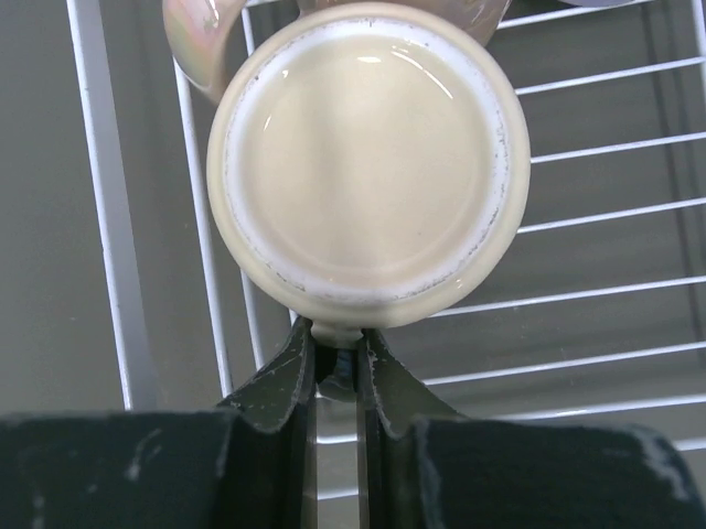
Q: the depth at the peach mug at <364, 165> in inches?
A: 4.1
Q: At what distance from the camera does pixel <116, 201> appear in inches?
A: 8.5
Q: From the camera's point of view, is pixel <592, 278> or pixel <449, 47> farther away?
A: pixel <592, 278>
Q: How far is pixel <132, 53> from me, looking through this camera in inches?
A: 8.4
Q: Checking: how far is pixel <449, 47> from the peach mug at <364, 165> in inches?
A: 1.3
